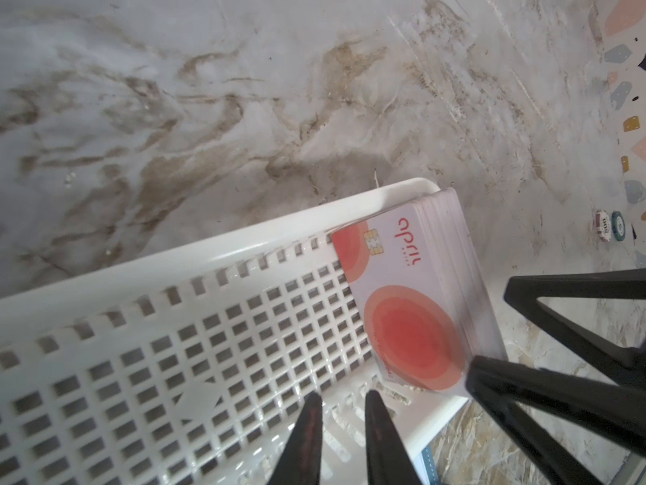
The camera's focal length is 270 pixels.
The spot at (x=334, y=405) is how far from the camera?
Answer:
14.0 cm.
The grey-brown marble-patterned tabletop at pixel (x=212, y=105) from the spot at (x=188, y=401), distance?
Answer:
12.3 cm.
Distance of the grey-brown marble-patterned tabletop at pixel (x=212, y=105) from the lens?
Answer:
13.6 cm.
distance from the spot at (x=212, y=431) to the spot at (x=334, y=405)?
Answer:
5.8 cm.
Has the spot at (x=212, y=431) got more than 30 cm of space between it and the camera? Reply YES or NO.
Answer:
NO.
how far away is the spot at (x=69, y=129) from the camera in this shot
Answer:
11.2 cm.
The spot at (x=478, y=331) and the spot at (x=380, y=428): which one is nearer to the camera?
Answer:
The spot at (x=380, y=428).
